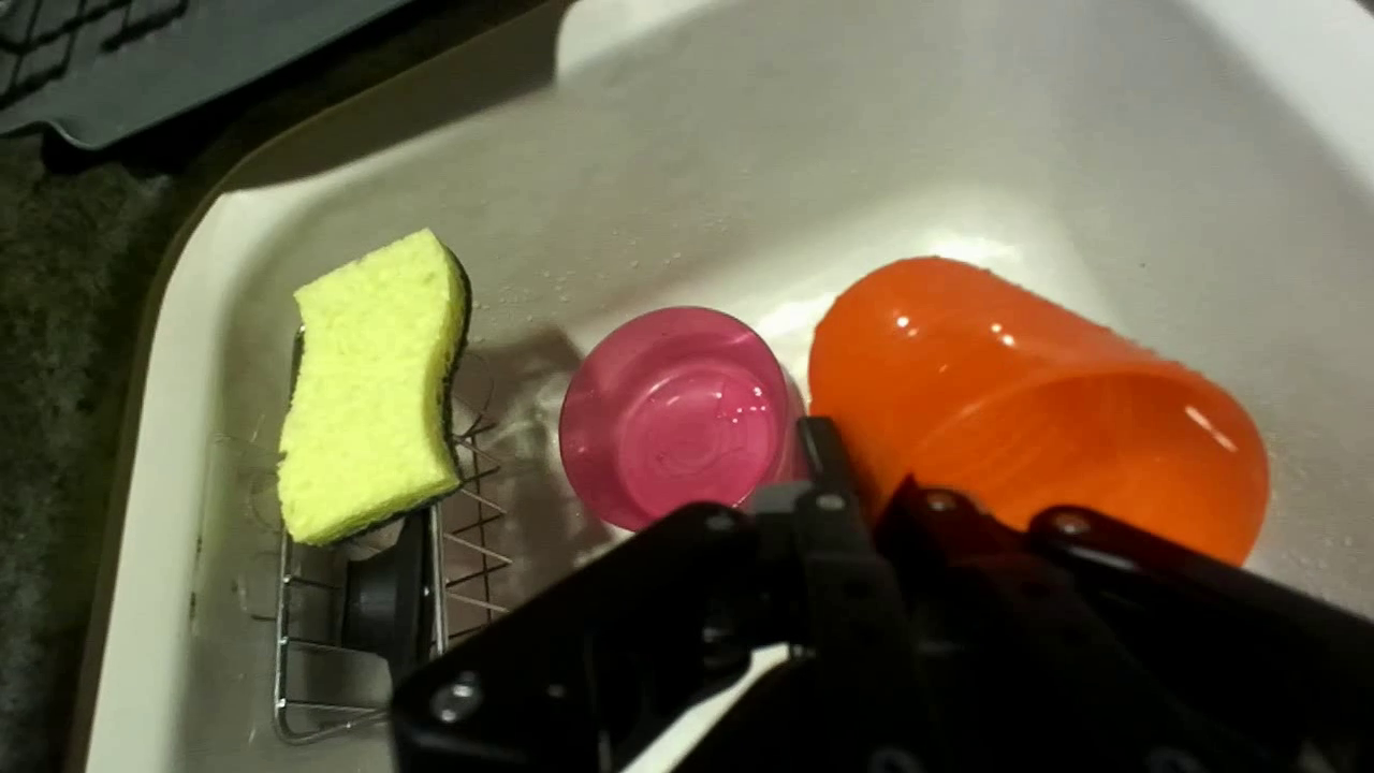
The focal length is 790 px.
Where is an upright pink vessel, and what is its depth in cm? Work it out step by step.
Pixel: (677, 419)
Opposite edges: (560, 444), (791, 381)
Apparent size = √((791 - 560)² + (444 - 381)²) = 239 px
Real size ≈ 12.3 cm
Distance from the camera = focal length × real size / apparent size = 790 × 12.3 / 239 = 40.7 cm
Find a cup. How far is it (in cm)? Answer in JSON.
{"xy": [956, 364], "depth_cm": 14.7}
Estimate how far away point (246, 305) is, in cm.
34.0
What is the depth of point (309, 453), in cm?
30.1
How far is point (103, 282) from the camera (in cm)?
30.3
